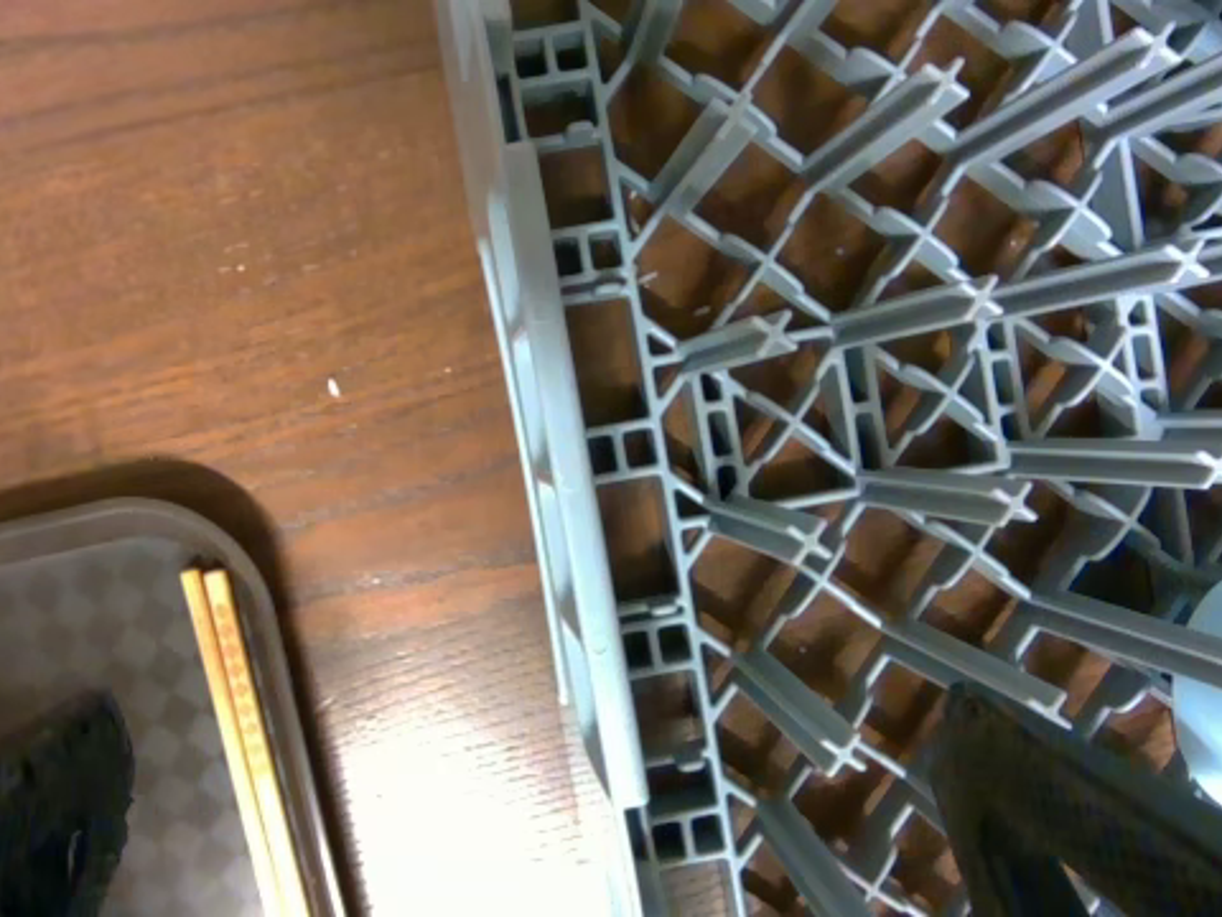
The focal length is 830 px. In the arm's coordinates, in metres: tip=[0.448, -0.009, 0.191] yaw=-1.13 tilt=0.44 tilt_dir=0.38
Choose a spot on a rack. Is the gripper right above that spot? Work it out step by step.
Rack: at (854, 383)
Going straight down, the gripper lands at: (498, 562)
Gap right in the image ≈ 0.121 m
Gap up in the image ≈ 0.064 m
Image right, in the arm's axes = (cos(yaw), sin(yaw)) = (cos(-1.13), sin(-1.13)) = (0.427, -0.904)
Image up, in the arm's axes = (-sin(yaw), cos(yaw)) = (0.904, 0.427)
Move = gap right * image right + gap up * image up = 0.121 * (0.427, -0.904) + 0.064 * (0.904, 0.427) = (0.110, -0.082) m
New position = tip + move = (0.448, -0.009) + (0.110, -0.082) = (0.558, -0.091) m
Length of the move = sqrt(0.110^2 + (-0.082)^2) = 0.137 m
Lined up (within 0.02 m)? 0.137 >= 0.02, so no
